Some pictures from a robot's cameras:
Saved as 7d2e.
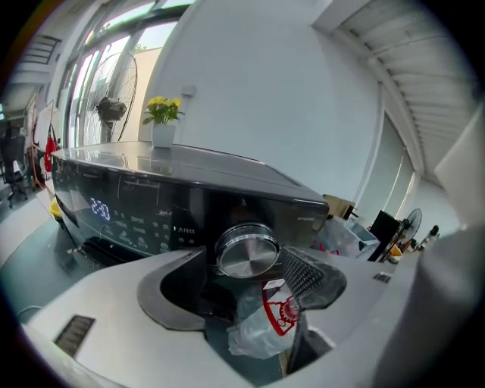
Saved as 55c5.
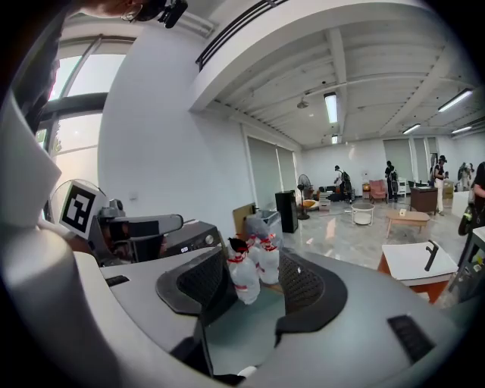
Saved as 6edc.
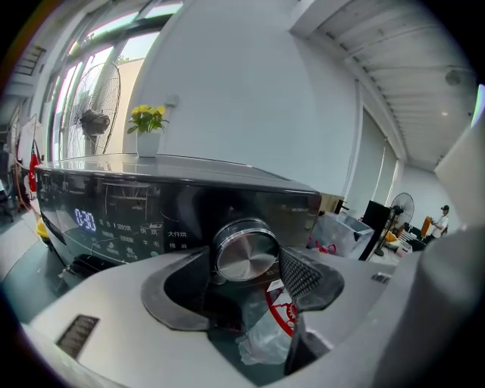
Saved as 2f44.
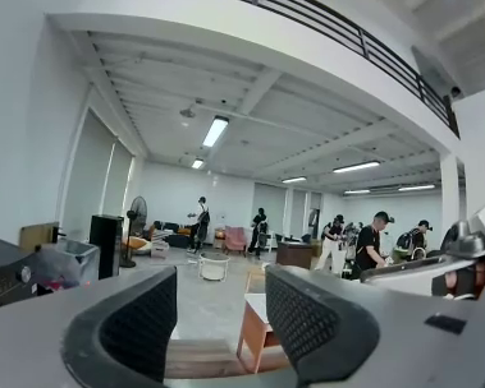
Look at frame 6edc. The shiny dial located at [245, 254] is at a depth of 4.0 in.
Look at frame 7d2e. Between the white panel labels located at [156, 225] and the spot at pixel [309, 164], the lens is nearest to the white panel labels located at [156, 225].
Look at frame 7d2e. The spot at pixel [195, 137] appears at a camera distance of 29.2 in.
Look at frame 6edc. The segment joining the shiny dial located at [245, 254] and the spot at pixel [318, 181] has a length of 49.0 in.
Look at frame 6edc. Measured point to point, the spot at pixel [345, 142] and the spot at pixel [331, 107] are 17.2 in apart.
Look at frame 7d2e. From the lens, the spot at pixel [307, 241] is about 5.7 in away.
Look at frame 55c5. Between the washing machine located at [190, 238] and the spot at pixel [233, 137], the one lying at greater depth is the spot at pixel [233, 137].
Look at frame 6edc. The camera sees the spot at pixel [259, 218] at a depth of 4.6 in.
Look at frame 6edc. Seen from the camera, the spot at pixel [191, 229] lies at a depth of 3.9 in.
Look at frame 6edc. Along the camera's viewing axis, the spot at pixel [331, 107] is 34.0 in out.
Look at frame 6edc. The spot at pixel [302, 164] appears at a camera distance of 38.2 in.
